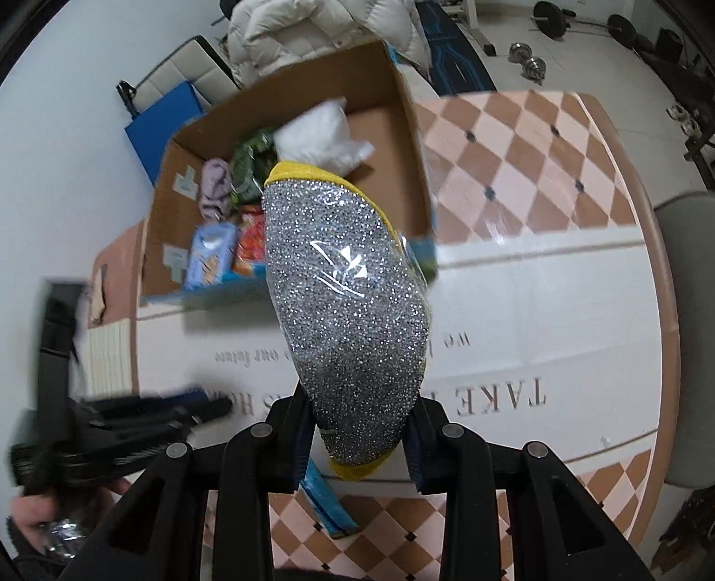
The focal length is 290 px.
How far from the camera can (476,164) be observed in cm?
28.9

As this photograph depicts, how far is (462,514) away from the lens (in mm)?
44

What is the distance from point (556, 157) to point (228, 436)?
1.836ft

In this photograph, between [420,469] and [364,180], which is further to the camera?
[364,180]

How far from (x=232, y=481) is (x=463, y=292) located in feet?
0.864

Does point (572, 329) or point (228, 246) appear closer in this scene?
point (572, 329)

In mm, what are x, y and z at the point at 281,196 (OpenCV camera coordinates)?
(-27, -33, 96)

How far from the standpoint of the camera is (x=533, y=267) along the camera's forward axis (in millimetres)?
254

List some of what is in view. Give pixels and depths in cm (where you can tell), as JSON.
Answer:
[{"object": "blue folder", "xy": [164, 125], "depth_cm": 69.2}, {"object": "round table", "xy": [520, 172], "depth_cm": 27.1}, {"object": "purple cloth", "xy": [213, 186], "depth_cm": 34.5}, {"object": "floor", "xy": [569, 70]}, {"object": "white bag", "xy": [324, 134], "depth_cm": 28.2}, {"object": "green pack", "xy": [251, 165], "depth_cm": 32.3}]

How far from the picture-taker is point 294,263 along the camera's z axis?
97 millimetres

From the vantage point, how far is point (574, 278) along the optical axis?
236 mm

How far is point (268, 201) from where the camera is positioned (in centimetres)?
9.7

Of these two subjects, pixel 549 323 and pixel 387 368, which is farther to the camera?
pixel 549 323

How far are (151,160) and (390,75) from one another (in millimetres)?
924

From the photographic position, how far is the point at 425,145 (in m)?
0.312

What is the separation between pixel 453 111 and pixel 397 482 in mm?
450

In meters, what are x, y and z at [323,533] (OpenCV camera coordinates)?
(-0.044, 0.311, 0.270)

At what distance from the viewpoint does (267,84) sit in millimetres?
275
